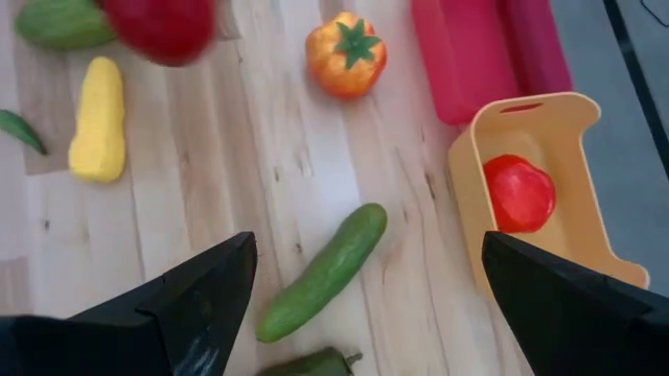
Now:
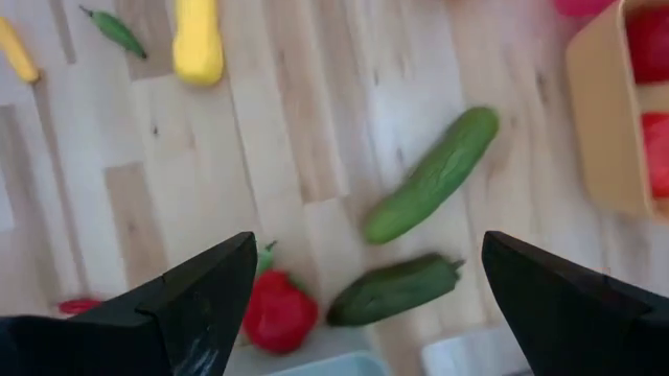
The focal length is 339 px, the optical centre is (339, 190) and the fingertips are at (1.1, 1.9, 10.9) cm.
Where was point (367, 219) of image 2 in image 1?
[263, 315]
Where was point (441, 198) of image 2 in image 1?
[335, 291]
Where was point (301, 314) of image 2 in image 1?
out of view
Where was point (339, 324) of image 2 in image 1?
out of view
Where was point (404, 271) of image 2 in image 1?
[296, 369]
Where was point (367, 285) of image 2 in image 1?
out of view
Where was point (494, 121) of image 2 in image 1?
[385, 216]
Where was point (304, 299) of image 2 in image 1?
out of view
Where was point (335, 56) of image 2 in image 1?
[237, 156]
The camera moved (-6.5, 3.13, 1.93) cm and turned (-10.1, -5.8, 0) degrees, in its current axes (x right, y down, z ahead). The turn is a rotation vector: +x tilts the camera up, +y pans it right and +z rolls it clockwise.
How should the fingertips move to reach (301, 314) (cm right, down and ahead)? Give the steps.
Same point in image 1: out of view, so can't triangulate
Estimated depth: about 27.0 cm
Right of the camera = (x - centre x) * depth / focal length = (301 - 339) * 27.0 / 339 = -3.0 cm
Down from the camera = (y - centre y) * depth / focal length = (314 - 190) * 27.0 / 339 = 9.9 cm
From the fingertips = (right, down, depth) - fingertips = (-3.0, 9.9, 27.0) - (1.1, 1.9, 10.9) = (-4.1, 8.0, 16.1) cm
Would the fingertips close on that exact spot? no
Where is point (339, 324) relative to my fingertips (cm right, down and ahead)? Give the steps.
Same point in image 1: out of view, so can't triangulate
Estimated depth: about 30.9 cm
Right of the camera = (x - centre x) * depth / focal length = (339 - 339) * 30.9 / 339 = 0.0 cm
Down from the camera = (y - centre y) * depth / focal length = (324 - 190) * 30.9 / 339 = 12.2 cm
From the fingertips = (right, down, depth) - fingertips = (0.0, 12.2, 30.9) - (1.1, 1.9, 10.9) = (-1.1, 10.3, 20.0) cm
Would the fingertips close on that exact spot? no
